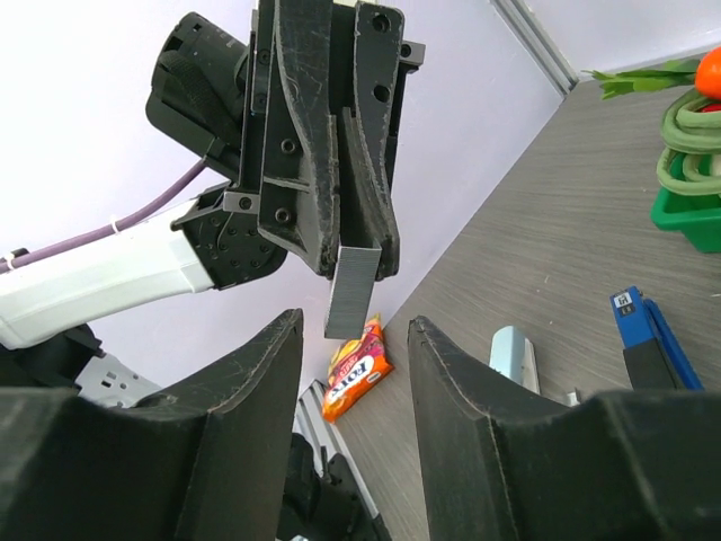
### Estimate the camera's range to the staples @ (353,291). (in cm) Answer in JSON.
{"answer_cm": 13.8}

### What's the distance to pixel (434,493) from the camera position in cm? Answer in JSON.
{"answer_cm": 9.4}

### Next: depth of pixel (42,224) minus depth of pixel (657,379). (in cm) Answer in JSON.
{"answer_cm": 31.4}

### what depth is pixel (513,356) at
(in cm) Answer in JSON.
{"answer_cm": 42.9}

### How far back from the lens is pixel (340,422) in cm? Answer in JSON.
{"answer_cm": 66.4}

### In three-dimensional space, how far apart are the staples @ (353,291) and pixel (42,224) in cm? Answer in JSON.
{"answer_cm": 65.0}

### Camera distance of pixel (49,98) in cm? Answer in JSON.
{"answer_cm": 57.4}

